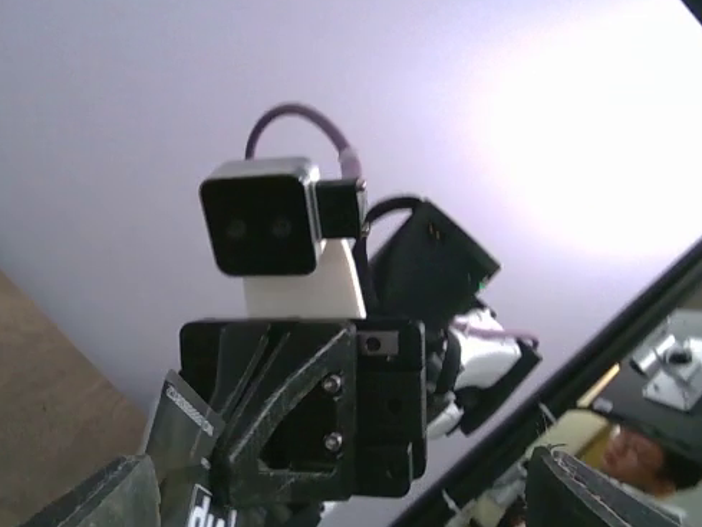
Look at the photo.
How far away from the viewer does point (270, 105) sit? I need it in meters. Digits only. 0.765
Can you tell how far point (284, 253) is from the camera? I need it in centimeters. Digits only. 21.7
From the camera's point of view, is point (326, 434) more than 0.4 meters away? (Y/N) N.
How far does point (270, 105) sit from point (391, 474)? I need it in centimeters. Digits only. 63.8
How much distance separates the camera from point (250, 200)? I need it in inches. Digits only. 8.3
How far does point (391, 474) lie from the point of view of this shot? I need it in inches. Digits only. 8.4
